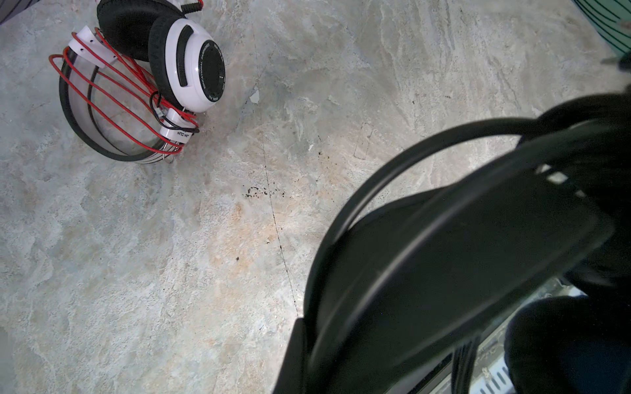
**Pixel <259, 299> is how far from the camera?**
12.4 inches

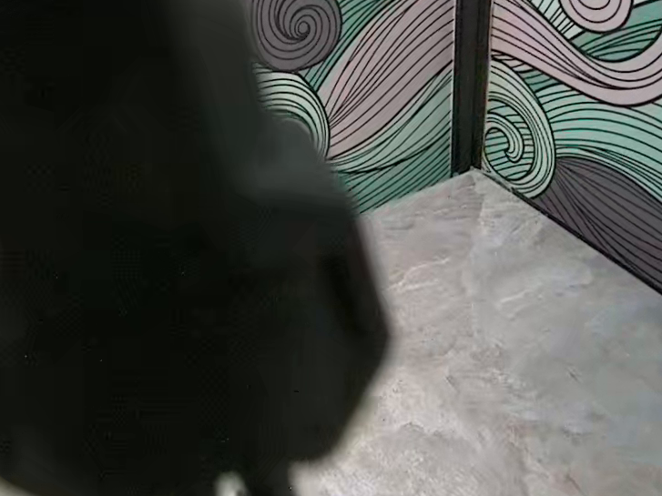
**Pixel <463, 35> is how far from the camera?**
31.2 inches

